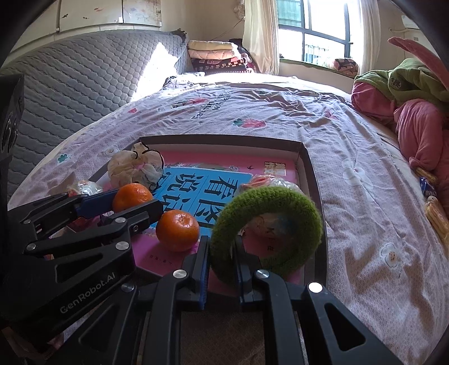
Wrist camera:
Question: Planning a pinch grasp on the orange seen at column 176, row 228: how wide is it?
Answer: about 3.6 cm

